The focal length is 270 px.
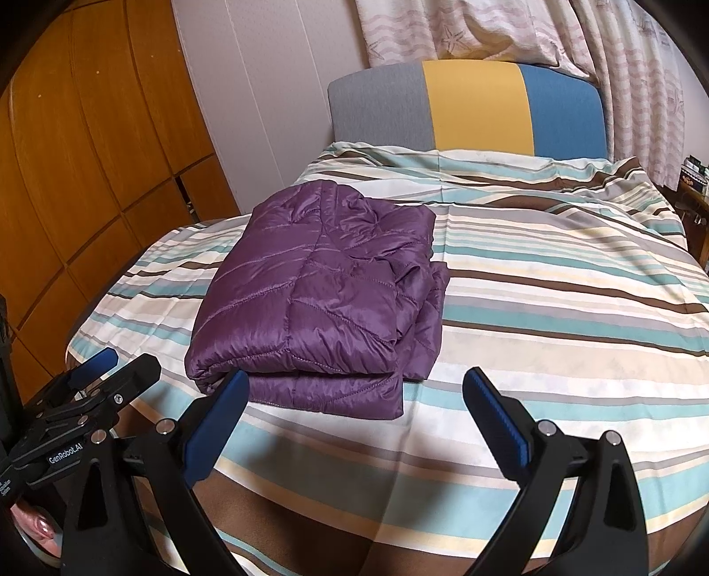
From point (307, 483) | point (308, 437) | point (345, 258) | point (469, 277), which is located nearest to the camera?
point (307, 483)

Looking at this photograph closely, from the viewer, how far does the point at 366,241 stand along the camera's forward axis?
0.916 feet

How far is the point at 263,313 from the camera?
20.8 centimetres

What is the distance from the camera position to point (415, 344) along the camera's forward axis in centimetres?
23.9

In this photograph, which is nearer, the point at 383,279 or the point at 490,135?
the point at 383,279

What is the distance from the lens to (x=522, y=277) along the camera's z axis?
0.307 metres

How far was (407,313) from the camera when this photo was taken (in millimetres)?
210

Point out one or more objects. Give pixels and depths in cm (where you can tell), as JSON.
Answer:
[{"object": "painted nail", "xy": [42, 527]}, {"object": "headboard", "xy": [474, 107], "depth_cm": 71.8}]

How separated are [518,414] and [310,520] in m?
0.174

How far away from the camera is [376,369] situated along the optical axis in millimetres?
190

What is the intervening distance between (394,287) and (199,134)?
1.744 m

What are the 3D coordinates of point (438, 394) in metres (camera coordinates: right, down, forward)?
(0.073, 0.086, 0.220)

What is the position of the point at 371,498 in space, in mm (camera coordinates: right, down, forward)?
(12, 149, 161)

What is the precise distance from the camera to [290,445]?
0.204m

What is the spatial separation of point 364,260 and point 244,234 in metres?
0.197

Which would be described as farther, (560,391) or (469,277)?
(469,277)

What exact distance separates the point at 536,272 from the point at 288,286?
31.1 centimetres

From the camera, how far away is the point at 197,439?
0.214ft
